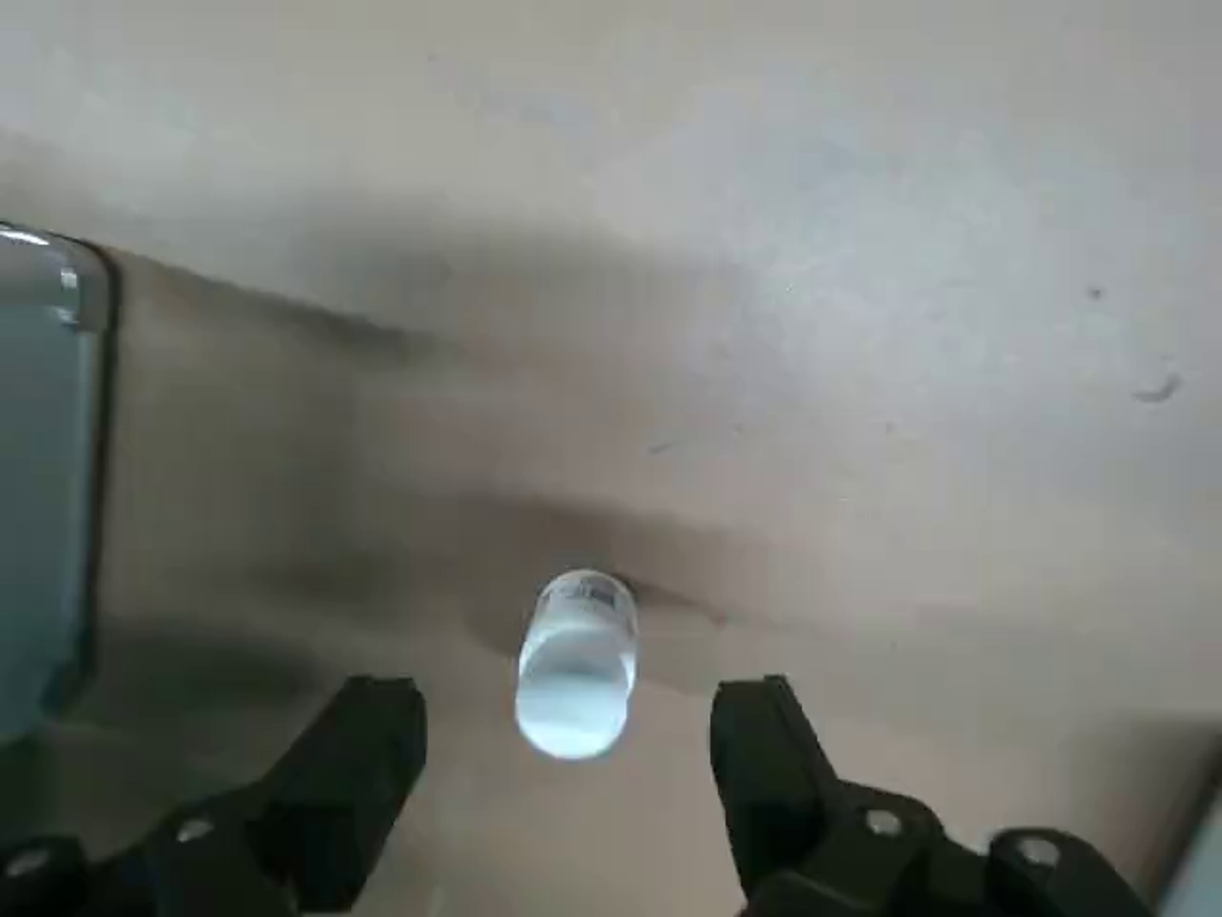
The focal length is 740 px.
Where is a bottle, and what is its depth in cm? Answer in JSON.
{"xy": [579, 648], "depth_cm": 19.3}
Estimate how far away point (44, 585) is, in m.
0.23
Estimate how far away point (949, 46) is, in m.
0.20
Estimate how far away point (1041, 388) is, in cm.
22.1
